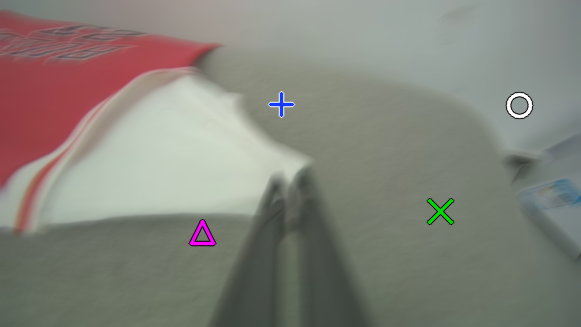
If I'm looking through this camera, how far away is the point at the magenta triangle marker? 154 millimetres
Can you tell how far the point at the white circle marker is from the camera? 517 millimetres
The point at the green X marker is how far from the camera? 205 millimetres
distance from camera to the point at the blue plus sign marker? 238 millimetres
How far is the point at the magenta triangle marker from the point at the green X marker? 208 millimetres
